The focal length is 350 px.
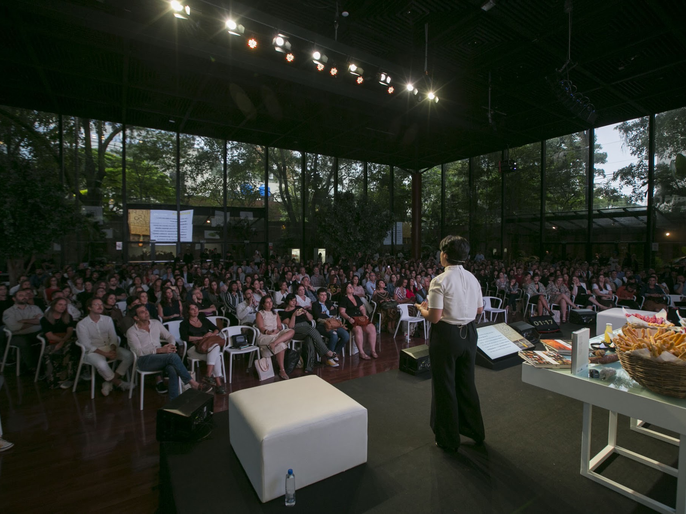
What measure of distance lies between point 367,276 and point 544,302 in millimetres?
3884

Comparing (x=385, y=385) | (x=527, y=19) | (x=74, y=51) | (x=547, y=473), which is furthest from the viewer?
(x=74, y=51)

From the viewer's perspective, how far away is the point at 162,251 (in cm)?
1099

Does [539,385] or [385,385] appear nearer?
[539,385]

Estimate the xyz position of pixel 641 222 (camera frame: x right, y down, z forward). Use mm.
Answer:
(9083, -1038, 10246)

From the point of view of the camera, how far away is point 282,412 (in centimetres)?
202

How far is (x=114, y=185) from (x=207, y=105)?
3828mm

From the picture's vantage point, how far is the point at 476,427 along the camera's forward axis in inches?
93.2

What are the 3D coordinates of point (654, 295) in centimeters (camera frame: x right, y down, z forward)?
(623, 76, 672)

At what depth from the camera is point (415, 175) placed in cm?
1478

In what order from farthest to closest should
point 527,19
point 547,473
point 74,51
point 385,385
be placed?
point 74,51
point 527,19
point 385,385
point 547,473

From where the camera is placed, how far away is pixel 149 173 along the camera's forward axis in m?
10.9

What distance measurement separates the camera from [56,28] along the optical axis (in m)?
5.86

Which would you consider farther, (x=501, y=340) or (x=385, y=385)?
(x=501, y=340)

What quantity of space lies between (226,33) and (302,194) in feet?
24.9

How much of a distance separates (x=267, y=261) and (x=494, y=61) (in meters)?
8.94

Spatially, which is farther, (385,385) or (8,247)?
(8,247)

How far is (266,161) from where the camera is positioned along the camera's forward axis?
12.7m

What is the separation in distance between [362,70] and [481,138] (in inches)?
275

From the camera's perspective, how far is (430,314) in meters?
2.25

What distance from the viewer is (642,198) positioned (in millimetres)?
10109

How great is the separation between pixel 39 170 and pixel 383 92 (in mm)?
7170

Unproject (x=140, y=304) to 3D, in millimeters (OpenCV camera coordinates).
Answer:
(-2546, 597, 4460)
